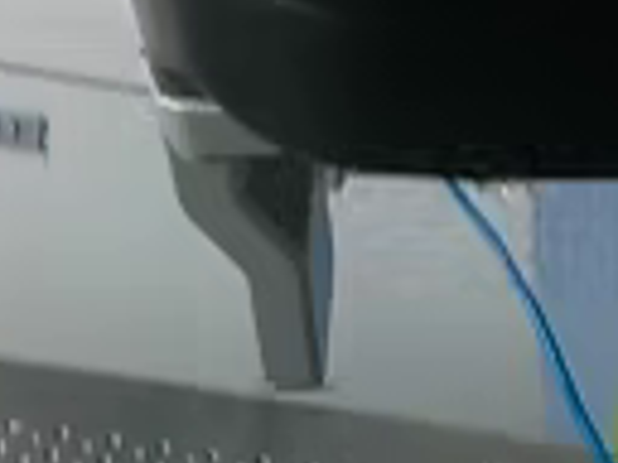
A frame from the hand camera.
Q: What is the distance between the camera and the spot at pixel <234, 315>?
A: Approximately 112.9 centimetres.
Q: From where this photo was taken, how far away is the spot at pixel <16, 16>?
A: Approximately 118.2 centimetres.
Q: Give me the range from the camera to the spot at pixel <26, 397>.
A: Approximately 62.4 centimetres.
Q: Who's farther from the camera here, the spot at pixel <461, 378> or the spot at pixel <422, 460>?
A: The spot at pixel <461, 378>.
Q: Report the depth value at the spot at pixel <509, 378>.
A: Approximately 94.0 centimetres.
